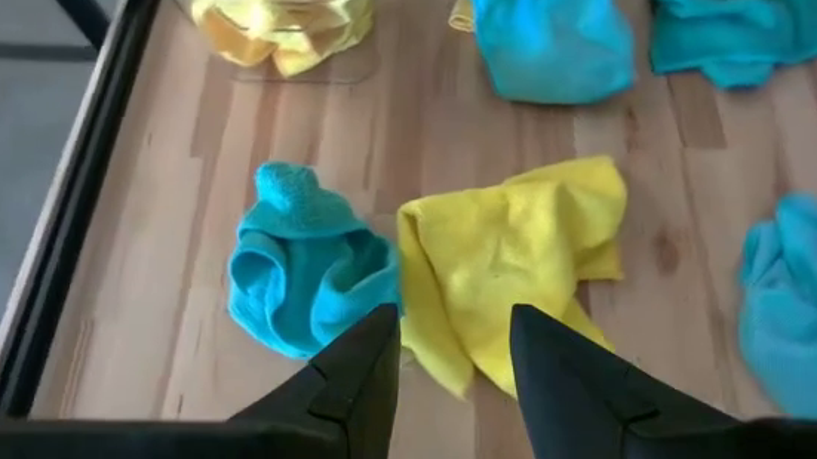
1. Compare the teal towel near (313,265) and the yellow towel near (257,18): which one is farther from the gripper's fingertips?
The yellow towel
2. To get to the yellow towel near (257,18), must the light blue towel near (814,317) move right or left in the picture?
Left
3. Please state whether the yellow towel near (257,18) is down or up from the light blue towel near (814,317) in the image frame.
Up
4. Would a 40 centimeters forward shift leave the gripper's fingertips beyond the light blue towel near (814,317)? Write 1 for yes and 0 for no.
1
